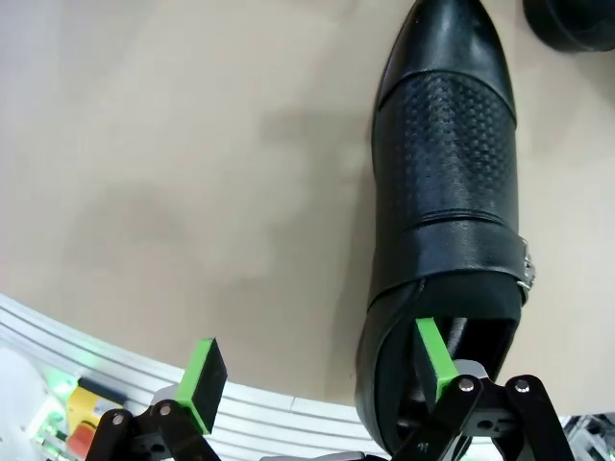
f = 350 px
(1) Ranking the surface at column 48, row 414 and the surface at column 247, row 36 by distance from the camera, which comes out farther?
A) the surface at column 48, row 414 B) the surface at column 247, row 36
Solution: A
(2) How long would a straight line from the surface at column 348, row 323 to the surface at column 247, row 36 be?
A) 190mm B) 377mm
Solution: A
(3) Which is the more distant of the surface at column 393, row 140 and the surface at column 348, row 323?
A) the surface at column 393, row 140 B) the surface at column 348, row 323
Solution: B
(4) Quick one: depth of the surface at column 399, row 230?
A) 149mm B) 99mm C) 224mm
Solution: A
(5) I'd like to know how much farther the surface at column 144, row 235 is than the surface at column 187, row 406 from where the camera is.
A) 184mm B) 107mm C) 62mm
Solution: B
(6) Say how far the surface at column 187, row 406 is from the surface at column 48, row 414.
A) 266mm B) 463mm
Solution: B
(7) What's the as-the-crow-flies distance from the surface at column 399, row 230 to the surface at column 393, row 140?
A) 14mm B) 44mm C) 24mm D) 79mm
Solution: B
